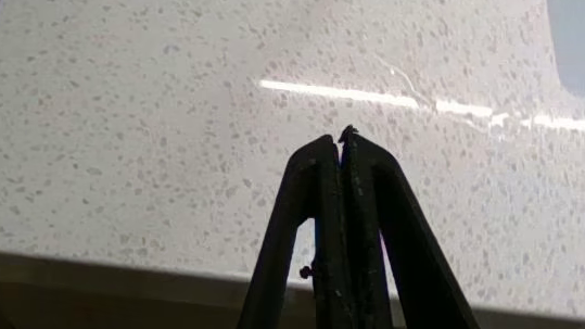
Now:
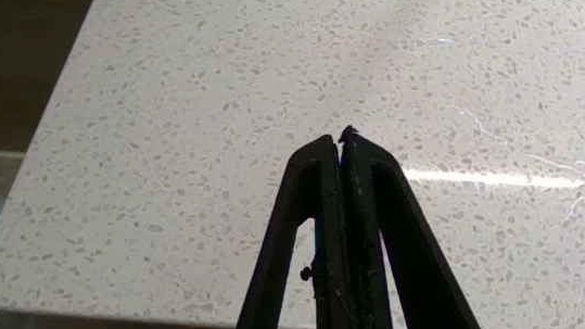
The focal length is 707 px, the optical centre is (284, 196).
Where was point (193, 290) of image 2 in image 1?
[129, 234]
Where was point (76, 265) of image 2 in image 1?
[16, 204]
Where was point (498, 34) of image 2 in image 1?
out of view
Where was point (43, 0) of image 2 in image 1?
out of view
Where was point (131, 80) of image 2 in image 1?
[72, 13]
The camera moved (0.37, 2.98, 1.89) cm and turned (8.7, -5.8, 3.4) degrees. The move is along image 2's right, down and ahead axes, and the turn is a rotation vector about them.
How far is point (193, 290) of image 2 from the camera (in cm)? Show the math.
Match in image 1: (129, 234)
Lens distortion: small
With the camera's turn undone = (129, 234) rotated by (-8.7, 5.8, -3.4) degrees = (206, 349)
Parallax in y = 349 − 290 = 59 px
Pixels from centre = 349 − 196 = 153 px
Depth = (focal length × move down − pixels from centre × move ahead) / parallax = (707 × 2.98 − 153 × 1.89) / 59 = (2106.86 − 289.17) / 59 = 1817.69 / 59 = 30.8 cm
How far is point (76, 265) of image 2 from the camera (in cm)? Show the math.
Match in image 1: (16, 204)
Lens distortion: small
With the camera's turn undone = (16, 204) rotated by (-8.7, 5.8, -3.4) degrees = (96, 324)
Parallax in y = 324 − 265 = 59 px
Pixels from centre = 324 − 196 = 128 px
Depth = (focal length × move down − pixels from centre × move ahead) / parallax = (707 × 2.98 − 128 × 1.89) / 59 = (2106.86 − 241.92) / 59 = 1864.94 / 59 = 31.6 cm
